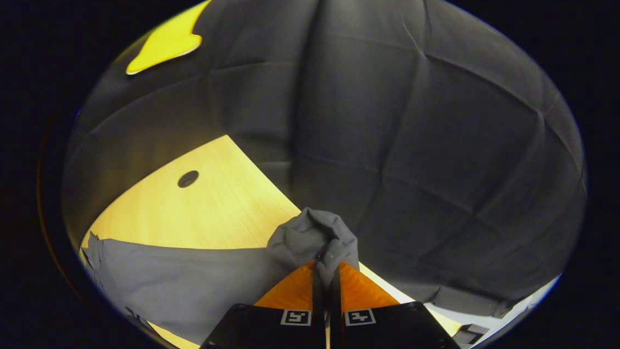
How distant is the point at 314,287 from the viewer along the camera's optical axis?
88 millimetres

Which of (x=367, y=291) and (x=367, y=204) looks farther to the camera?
(x=367, y=204)

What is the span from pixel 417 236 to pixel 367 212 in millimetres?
201

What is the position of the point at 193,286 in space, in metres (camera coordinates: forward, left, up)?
(0.153, 0.166, -0.167)

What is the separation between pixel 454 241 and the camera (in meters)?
0.397

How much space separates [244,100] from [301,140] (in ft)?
0.761

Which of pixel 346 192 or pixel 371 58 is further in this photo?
pixel 346 192

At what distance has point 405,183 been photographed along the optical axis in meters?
0.438

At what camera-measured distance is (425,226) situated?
0.448m

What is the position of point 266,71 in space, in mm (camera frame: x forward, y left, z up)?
(422, 131, 339)

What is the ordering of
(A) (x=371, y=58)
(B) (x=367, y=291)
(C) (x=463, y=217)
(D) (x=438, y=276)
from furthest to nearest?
(D) (x=438, y=276) → (C) (x=463, y=217) → (A) (x=371, y=58) → (B) (x=367, y=291)

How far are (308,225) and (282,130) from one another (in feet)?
1.528

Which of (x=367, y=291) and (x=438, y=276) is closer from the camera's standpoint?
(x=367, y=291)

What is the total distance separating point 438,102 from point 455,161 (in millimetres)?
173

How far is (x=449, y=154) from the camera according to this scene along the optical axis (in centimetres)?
33.6

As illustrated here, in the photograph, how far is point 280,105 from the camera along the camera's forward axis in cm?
51.8

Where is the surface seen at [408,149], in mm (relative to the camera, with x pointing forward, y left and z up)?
(396, -247, 78)

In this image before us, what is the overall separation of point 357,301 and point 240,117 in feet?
1.829

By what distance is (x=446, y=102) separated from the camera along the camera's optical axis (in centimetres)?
28.9

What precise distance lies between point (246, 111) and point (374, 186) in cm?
46.3

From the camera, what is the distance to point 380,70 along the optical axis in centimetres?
33.3

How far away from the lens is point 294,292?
0.265 ft

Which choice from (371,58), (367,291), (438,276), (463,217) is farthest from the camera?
(438,276)
